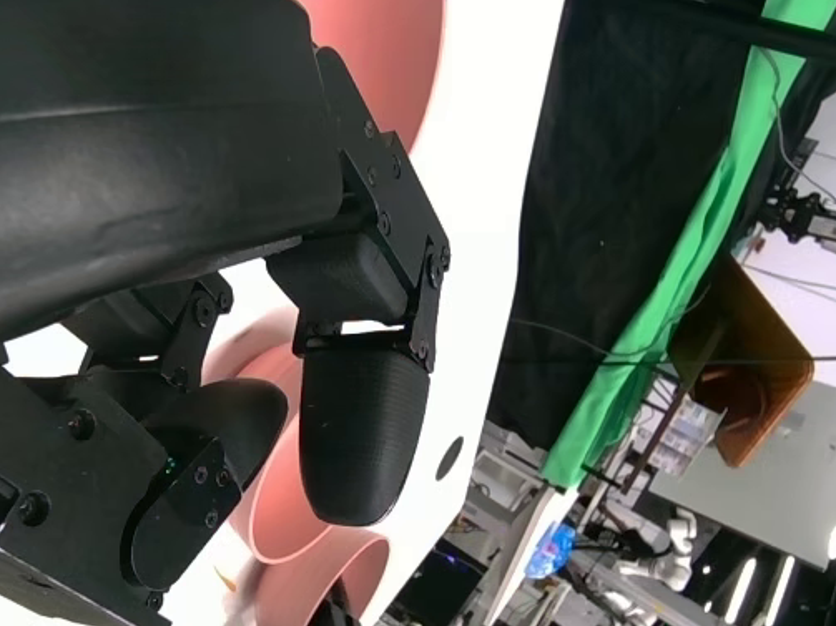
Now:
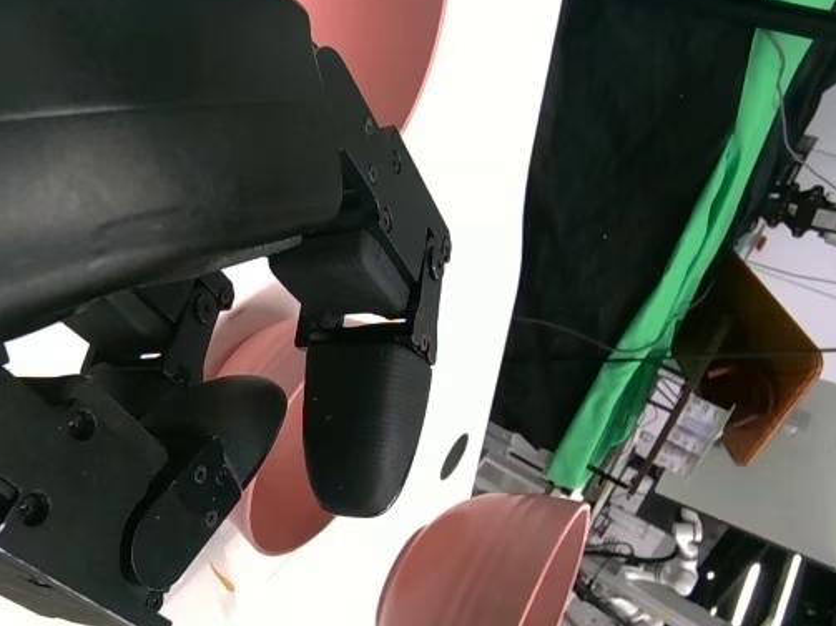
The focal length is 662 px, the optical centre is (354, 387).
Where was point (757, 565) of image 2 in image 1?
[752, 561]
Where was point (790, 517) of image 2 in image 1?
[782, 517]
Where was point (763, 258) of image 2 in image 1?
[761, 261]
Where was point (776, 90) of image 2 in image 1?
[773, 102]
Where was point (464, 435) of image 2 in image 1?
[459, 438]
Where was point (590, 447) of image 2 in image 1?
[584, 448]
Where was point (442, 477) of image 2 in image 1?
[438, 477]
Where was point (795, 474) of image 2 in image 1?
[787, 475]
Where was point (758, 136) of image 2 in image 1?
[754, 148]
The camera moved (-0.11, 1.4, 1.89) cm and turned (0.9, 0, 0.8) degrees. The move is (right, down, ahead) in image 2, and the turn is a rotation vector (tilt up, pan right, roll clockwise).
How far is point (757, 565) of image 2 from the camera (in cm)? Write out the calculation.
Match in image 1: (752, 561)
Lens distortion: small
Without the rotation = (752, 561) rotated by (-0.9, 0, -0.8) degrees = (756, 567)
Disparity in y = 567 - 565 = 2 px, too small to triangulate
Depth by eye ~ 412.2 cm
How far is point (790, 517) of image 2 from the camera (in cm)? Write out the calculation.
Match in image 1: (782, 517)
Lens distortion: small
Without the rotation = (782, 517) rotated by (-0.9, 0, -0.8) degrees = (785, 522)
Disparity in x = 785 - 790 = -5 px, too small to triangulate
Depth by eye ~ 140.3 cm
